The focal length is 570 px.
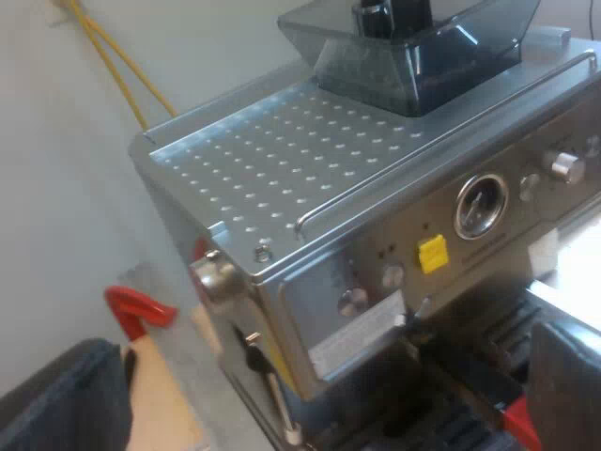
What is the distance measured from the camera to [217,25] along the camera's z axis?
0.699 metres

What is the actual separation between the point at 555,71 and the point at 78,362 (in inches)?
14.31

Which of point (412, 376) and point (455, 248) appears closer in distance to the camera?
point (455, 248)

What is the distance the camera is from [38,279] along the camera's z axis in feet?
2.340

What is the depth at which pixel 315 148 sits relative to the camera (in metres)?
0.384

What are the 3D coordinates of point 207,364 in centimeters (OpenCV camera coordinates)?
(-11.3, 13.9, 63.8)

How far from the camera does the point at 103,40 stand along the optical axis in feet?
2.096

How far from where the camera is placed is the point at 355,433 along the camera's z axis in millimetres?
516

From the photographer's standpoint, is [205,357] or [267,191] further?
[205,357]

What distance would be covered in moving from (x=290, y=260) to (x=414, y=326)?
0.115 m

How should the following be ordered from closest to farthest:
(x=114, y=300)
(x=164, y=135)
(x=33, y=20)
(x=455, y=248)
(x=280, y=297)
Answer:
1. (x=280, y=297)
2. (x=455, y=248)
3. (x=164, y=135)
4. (x=33, y=20)
5. (x=114, y=300)

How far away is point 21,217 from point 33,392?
0.653m

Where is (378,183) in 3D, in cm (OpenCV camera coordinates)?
(4.1, -3.2, 32.9)

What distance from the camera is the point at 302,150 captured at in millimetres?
386

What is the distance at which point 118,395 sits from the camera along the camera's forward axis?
115 millimetres

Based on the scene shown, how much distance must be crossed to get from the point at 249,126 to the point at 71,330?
0.465 metres

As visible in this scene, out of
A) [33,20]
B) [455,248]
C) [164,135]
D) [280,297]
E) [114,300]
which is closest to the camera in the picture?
[280,297]

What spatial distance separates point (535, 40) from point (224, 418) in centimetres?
43.6

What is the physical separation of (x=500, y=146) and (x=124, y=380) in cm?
29.1

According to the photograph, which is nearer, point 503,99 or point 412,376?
point 503,99

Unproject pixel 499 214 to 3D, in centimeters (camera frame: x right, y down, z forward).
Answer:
(12.5, -1.6, 37.4)

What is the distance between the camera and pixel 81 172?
689mm

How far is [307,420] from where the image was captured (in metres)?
0.521
